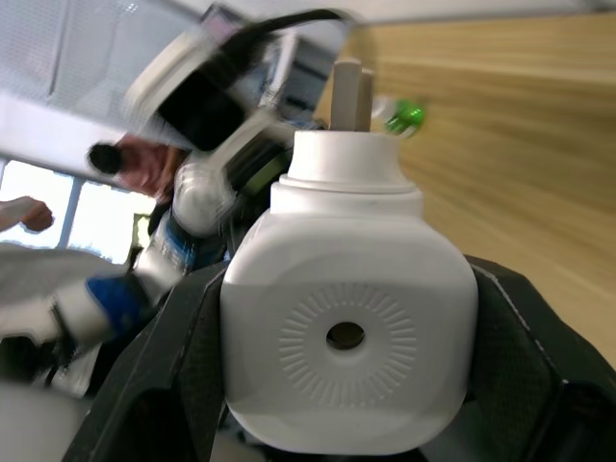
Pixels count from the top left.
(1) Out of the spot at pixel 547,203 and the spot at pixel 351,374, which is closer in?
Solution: the spot at pixel 351,374
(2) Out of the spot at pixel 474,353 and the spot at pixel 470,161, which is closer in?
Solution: the spot at pixel 474,353
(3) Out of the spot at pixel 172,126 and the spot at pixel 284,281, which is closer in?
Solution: the spot at pixel 284,281
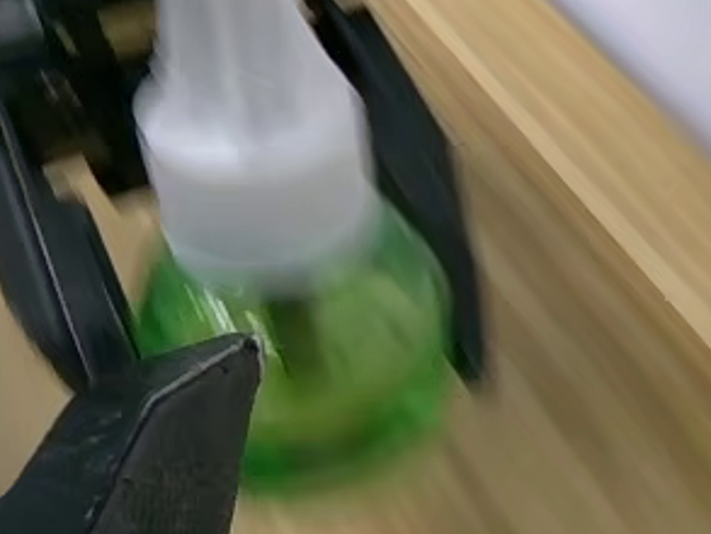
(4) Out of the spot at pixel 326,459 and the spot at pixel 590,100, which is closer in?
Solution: the spot at pixel 326,459
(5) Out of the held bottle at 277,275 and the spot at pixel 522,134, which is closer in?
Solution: the held bottle at 277,275
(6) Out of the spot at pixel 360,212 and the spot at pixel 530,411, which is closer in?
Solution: the spot at pixel 360,212
